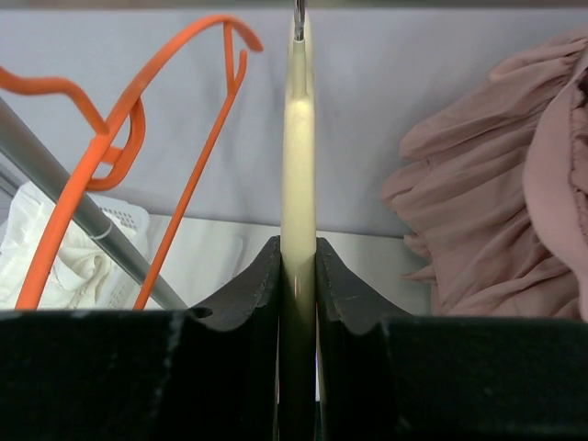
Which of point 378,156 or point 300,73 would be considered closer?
point 300,73

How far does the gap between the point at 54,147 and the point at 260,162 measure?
0.333 metres

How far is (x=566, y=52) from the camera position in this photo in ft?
0.759

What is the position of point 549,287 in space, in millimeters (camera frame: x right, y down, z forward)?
(155, 43, 223)

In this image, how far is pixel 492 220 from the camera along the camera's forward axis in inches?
11.35

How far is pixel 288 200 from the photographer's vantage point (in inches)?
5.32

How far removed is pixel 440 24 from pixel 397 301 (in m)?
0.444

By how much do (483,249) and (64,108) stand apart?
0.537 meters

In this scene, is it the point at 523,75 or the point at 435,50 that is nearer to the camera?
the point at 523,75

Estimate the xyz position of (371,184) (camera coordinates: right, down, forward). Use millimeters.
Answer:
(102, -48, 518)

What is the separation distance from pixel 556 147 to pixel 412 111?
20.1 cm

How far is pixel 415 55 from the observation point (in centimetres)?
36.0

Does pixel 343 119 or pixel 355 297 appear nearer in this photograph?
pixel 355 297

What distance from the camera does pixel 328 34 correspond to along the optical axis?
356mm

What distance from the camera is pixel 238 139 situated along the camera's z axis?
487 mm

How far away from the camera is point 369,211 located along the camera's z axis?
57.0 cm

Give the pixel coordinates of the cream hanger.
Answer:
(298, 138)

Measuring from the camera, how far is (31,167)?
206mm
